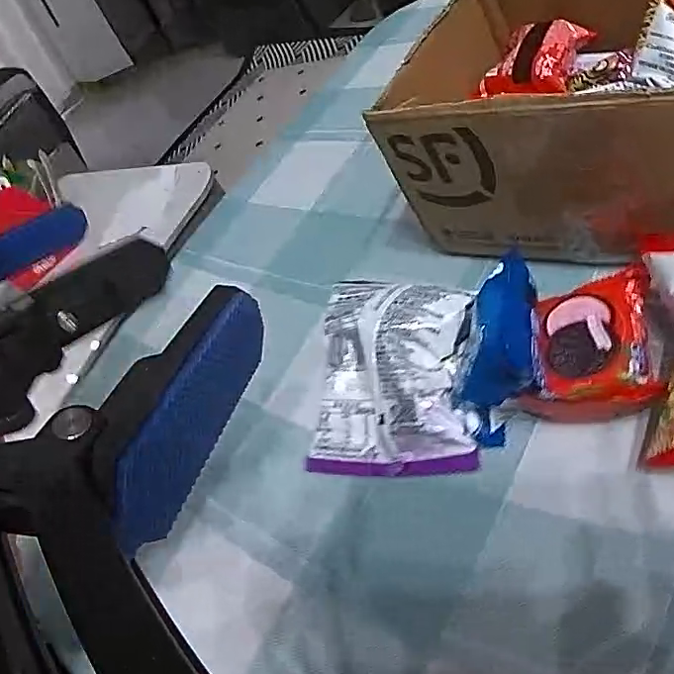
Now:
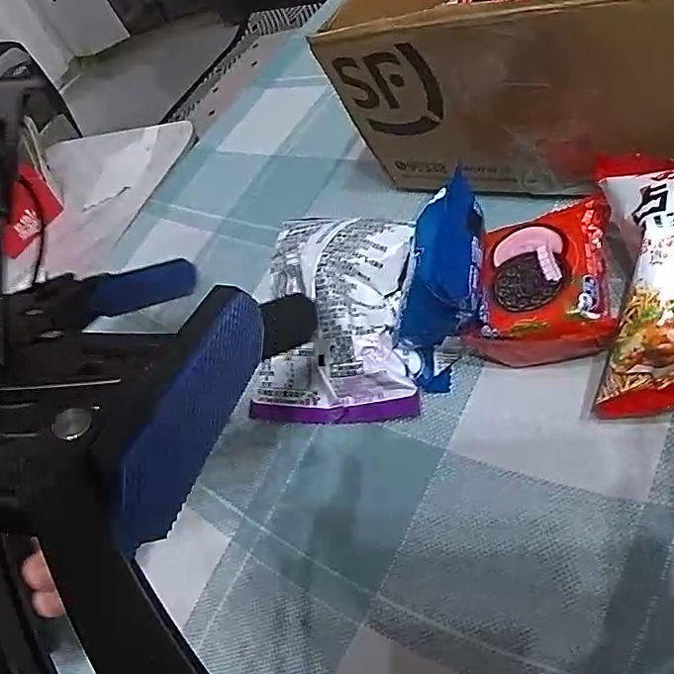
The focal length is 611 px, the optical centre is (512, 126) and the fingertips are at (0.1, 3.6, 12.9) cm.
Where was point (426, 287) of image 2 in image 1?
[492, 358]
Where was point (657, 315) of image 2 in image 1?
out of view
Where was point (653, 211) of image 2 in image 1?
out of view
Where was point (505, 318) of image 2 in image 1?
[561, 382]
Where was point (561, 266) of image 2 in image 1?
[611, 335]
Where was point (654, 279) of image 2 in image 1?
out of view
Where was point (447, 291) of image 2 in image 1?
[514, 362]
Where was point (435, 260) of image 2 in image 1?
[501, 334]
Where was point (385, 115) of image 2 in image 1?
[437, 188]
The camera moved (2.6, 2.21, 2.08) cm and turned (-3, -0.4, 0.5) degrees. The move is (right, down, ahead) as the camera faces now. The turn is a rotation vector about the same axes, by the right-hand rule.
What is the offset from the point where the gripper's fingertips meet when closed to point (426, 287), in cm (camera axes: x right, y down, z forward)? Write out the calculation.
Same point in image 1: (492, 358)
Lens distortion: small
With the camera's turn undone = (492, 358) rotated by (3, 0.4, -0.5) degrees = (498, 322)
Parallax in x = 498 - 426 = 72 px
Pixels from centre = 498 - 512 = -14 px
Depth = (focal length · move right - pixels from centre · move ahead) / parallax = (611 · 2.6 - (-14) · 2.08) / 72 = (1588.6 - (-29.12)) / 72 = 1617.72 / 72 = 22.5 cm
Right of the camera ≈ -3.2 cm
Down from the camera ≈ 6.1 cm
Offset = (right, down, depth) - fingertips = (-3.2, 6.1, 22.5) - (0.1, 3.6, 12.9) = (-3.3, 2.5, 9.6) cm
Would closing now pinch that exact spot? no
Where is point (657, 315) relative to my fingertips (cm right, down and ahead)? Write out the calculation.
Same point in image 1: out of view, so can't triangulate
Depth by eye ≈ 19.1 cm
Right of the camera ≈ 4.8 cm
Down from the camera ≈ 6.2 cm
Offset = (right, down, depth) - fingertips = (4.8, 6.2, 19.1) - (0.1, 3.6, 12.9) = (4.7, 2.6, 6.2) cm
Would closing now pinch that exact spot? no
